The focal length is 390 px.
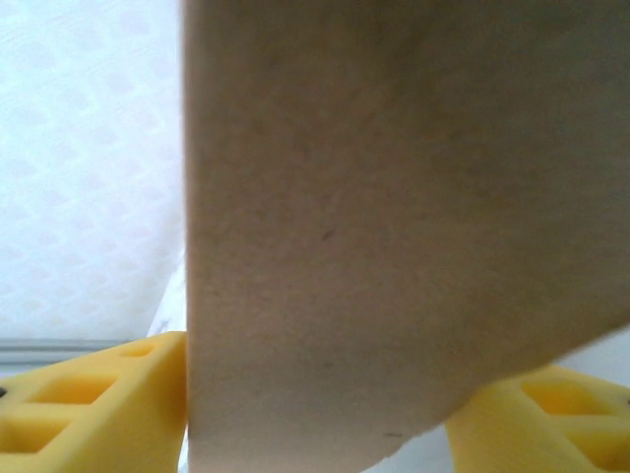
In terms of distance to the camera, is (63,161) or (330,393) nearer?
(330,393)

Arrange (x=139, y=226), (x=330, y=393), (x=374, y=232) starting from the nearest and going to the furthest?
1. (x=374, y=232)
2. (x=330, y=393)
3. (x=139, y=226)

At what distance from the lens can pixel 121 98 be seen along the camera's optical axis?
422 millimetres

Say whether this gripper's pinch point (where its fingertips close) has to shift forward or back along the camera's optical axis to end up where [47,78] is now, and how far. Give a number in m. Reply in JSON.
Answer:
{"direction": "forward", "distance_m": 0.289}

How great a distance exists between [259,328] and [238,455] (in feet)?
0.158

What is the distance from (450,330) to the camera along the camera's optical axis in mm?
63

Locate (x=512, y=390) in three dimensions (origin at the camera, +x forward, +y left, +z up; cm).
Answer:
(6.7, -3.5, -2.7)

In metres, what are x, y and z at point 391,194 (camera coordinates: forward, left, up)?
(0.048, -0.010, 0.005)

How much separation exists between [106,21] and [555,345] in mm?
455

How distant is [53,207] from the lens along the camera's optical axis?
467 millimetres

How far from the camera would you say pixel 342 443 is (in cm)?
9.0

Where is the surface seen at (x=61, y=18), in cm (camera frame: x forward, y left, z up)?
(35.9, 23.7, 20.4)

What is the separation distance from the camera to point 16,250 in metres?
0.484

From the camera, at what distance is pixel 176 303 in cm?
51.5

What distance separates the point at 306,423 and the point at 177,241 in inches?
21.00

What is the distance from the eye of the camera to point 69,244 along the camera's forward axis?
0.506 metres

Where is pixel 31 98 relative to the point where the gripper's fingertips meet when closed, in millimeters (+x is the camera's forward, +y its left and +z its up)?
(293, 288, 169)

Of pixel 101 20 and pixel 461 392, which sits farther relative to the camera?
pixel 101 20

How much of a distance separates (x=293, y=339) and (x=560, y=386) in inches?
1.98

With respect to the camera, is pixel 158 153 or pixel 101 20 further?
pixel 158 153

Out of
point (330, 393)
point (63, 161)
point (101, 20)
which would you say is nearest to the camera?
point (330, 393)

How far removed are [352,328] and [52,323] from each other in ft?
2.178

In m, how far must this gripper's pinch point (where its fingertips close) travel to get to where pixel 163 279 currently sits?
0.568

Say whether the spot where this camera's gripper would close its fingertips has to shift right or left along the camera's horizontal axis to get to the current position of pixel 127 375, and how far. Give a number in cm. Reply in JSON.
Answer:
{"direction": "left", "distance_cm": 3.5}

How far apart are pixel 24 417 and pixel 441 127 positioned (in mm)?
73

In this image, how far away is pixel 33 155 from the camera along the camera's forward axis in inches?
16.64

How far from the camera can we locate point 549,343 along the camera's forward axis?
66 mm
